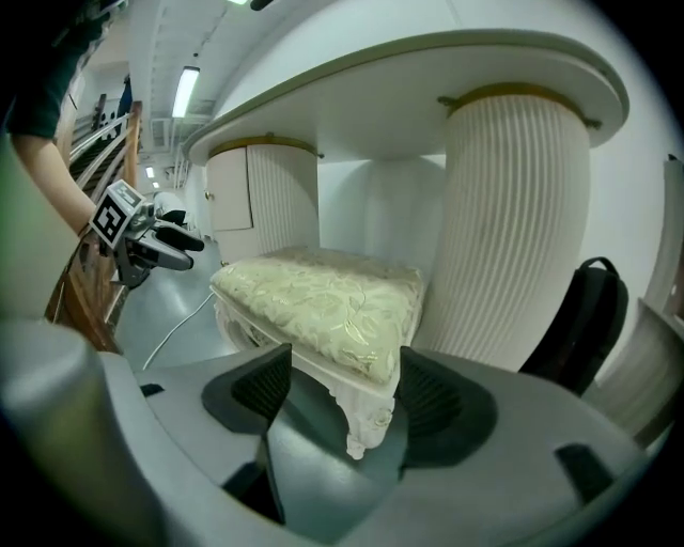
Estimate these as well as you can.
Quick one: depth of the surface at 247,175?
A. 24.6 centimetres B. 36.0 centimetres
B
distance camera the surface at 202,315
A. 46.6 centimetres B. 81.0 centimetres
B
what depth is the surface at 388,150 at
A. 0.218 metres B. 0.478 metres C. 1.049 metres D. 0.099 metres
B
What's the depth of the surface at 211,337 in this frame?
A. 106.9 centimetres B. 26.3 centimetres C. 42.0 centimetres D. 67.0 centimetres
D
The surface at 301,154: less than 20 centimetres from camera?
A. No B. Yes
A
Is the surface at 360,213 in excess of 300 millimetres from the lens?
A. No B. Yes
B
